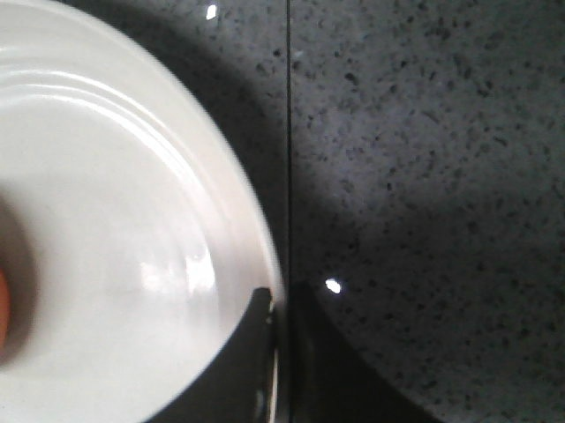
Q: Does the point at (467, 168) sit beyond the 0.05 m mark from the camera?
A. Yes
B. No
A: A
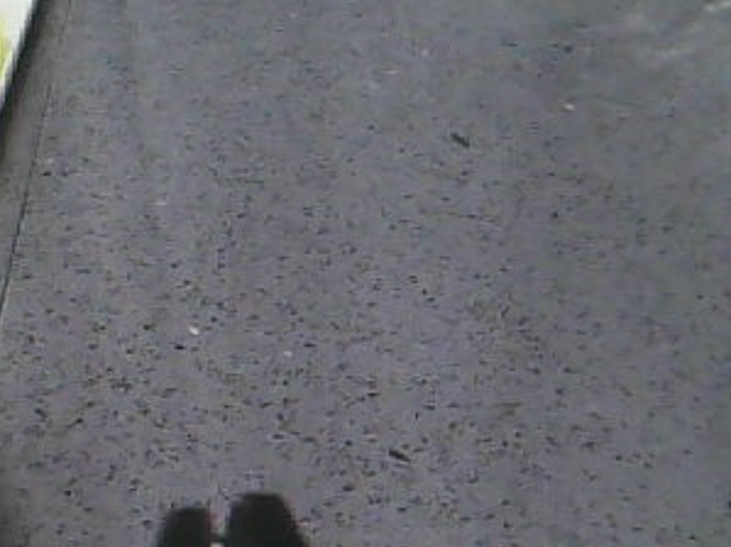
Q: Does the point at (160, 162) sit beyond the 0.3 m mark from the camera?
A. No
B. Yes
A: B
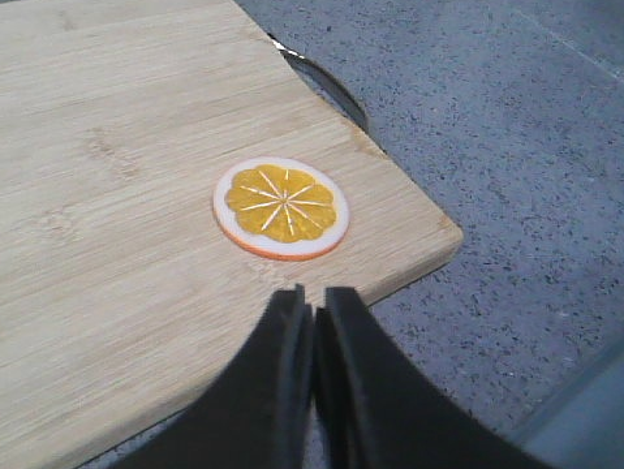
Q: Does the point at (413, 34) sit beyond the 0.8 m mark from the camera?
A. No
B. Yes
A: A
